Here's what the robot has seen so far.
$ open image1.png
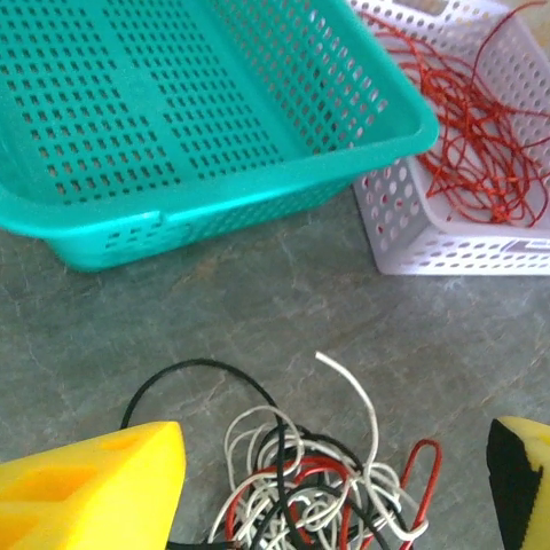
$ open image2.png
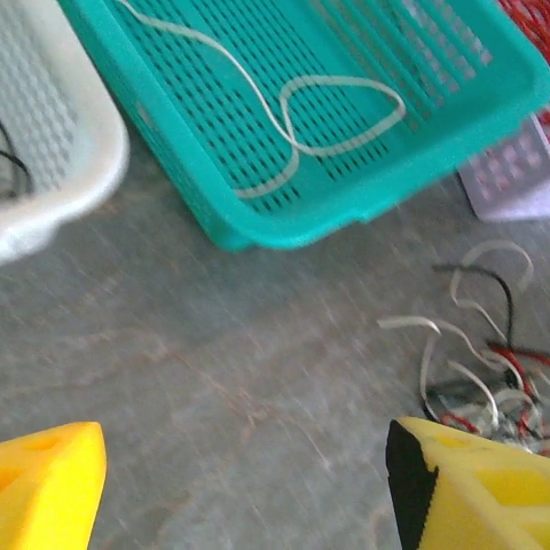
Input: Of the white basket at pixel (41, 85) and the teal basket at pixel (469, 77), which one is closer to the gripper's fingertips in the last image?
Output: The white basket.
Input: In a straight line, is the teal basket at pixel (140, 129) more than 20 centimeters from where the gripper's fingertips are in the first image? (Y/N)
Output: Y.
